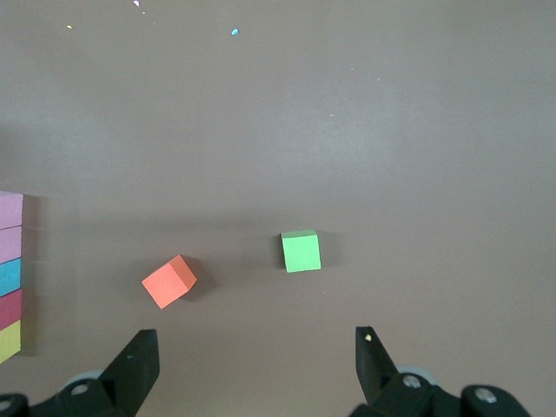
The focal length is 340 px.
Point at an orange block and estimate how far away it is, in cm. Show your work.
Location: (172, 280)
Endpoints: (160, 267), (180, 296)
Size in the image = sqrt((180 - 160)^2 + (296 - 267)^2) = 35 px
True size ≈ 6.0 cm
Distance from the camera = focal length * true size / size in the image = 340 * 6.0 / 35 = 58.3 cm
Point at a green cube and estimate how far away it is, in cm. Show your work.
Location: (301, 255)
Endpoints: (299, 231), (303, 270)
Size in the image = sqrt((303 - 299)^2 + (270 - 231)^2) = 39 px
True size ≈ 6.6 cm
Distance from the camera = focal length * true size / size in the image = 340 * 6.6 / 39 = 57.5 cm
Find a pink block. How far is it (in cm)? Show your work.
Location: (10, 236)
Endpoints: (10, 228), (10, 260)
Size in the image = 260 - 228 = 32 px
True size ≈ 5.9 cm
Distance from the camera = focal length * true size / size in the image = 340 * 5.9 / 32 = 62.7 cm
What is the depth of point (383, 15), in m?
0.573
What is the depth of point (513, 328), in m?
0.637
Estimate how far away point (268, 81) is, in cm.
58.8
